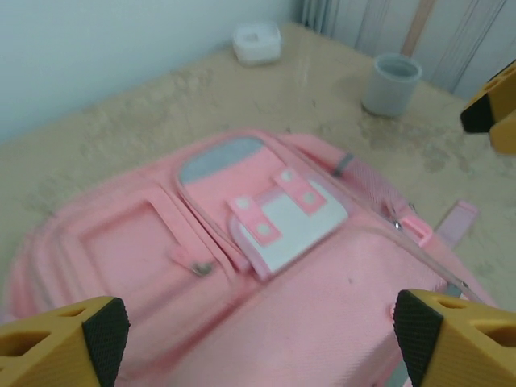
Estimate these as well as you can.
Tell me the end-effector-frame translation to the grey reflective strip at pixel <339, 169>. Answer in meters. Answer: It's 0.100m to the right, 0.071m down and 0.284m forward in the gripper's frame.
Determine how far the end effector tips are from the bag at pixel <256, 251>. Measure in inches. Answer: The bag at pixel <256, 251> is 6.8in away.
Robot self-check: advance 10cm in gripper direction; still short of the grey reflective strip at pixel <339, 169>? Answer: yep
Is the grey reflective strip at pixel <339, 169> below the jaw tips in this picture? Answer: Nope.
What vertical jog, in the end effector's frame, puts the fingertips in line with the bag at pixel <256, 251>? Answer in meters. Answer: The gripper's vertical error to the bag at pixel <256, 251>, expressed in its own frame, is 0.090m down.
